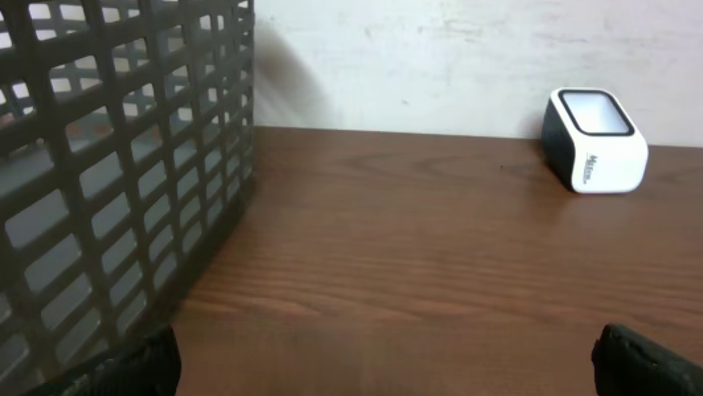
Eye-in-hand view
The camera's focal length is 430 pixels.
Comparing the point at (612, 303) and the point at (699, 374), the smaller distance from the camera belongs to the point at (699, 374).
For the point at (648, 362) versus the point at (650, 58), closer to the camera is the point at (648, 362).
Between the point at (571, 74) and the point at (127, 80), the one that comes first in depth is the point at (127, 80).
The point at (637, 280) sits 0.354 metres from the camera.
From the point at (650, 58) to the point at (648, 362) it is 0.614 metres.
